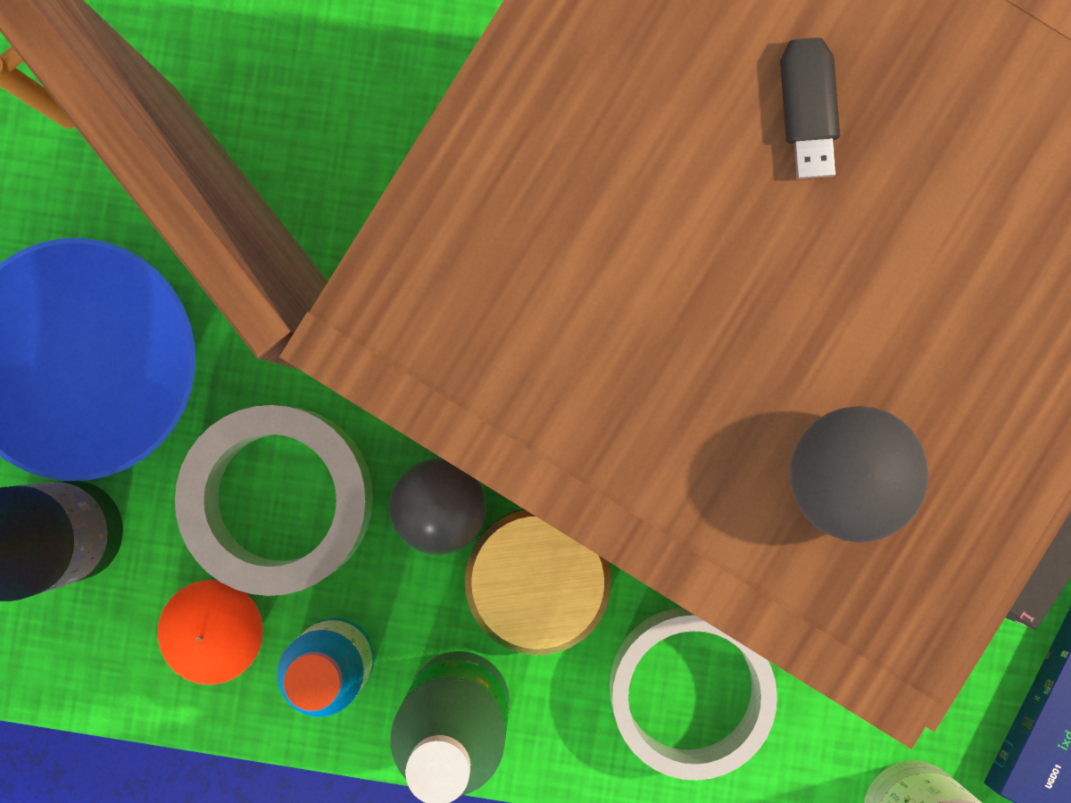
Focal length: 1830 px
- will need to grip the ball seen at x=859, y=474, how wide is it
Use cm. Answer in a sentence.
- To fit around the ball seen at x=859, y=474, the fingers should spread 4.2 cm.
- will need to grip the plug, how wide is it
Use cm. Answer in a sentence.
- To fit around the plug, the fingers should spread 1.7 cm.
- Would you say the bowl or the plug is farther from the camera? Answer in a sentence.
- Given the bowl and the plug, the farther one from the lens is the bowl.
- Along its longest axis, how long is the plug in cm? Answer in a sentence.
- From one end to the other, the plug is roughly 4.5 cm.
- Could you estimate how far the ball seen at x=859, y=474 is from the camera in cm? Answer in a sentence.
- In this image, the depth of the ball seen at x=859, y=474 is roughly 55.5 cm.
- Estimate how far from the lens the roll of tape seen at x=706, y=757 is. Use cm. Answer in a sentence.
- The roll of tape seen at x=706, y=757 lies at roughly 106.5 cm from the camera.
